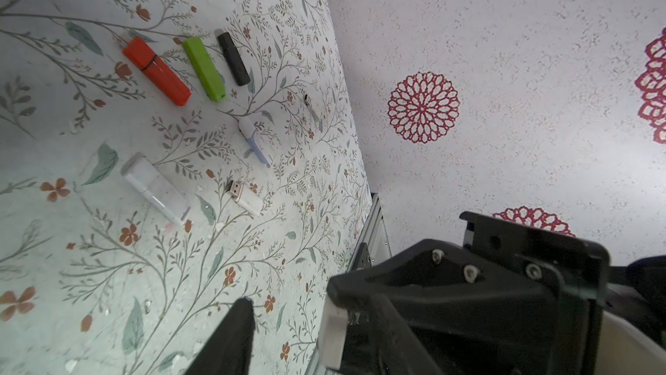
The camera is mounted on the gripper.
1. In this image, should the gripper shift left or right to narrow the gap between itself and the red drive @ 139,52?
Left.
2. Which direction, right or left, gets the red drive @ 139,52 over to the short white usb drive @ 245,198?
Right.
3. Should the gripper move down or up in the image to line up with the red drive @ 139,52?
Up.
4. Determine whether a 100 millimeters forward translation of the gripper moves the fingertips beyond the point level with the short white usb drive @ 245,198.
No.
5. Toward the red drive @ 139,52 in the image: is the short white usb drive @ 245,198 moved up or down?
Up.
